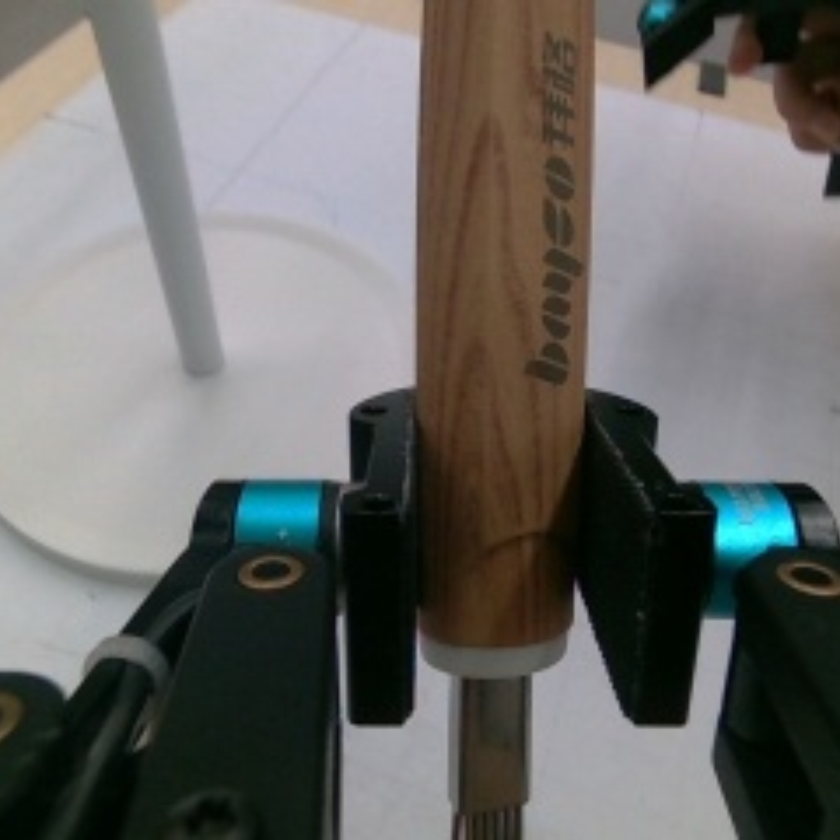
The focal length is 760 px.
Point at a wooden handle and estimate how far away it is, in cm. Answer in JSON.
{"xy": [509, 47], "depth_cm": 8.7}
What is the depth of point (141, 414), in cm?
32.7
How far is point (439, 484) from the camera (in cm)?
8.2
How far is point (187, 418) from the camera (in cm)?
32.8
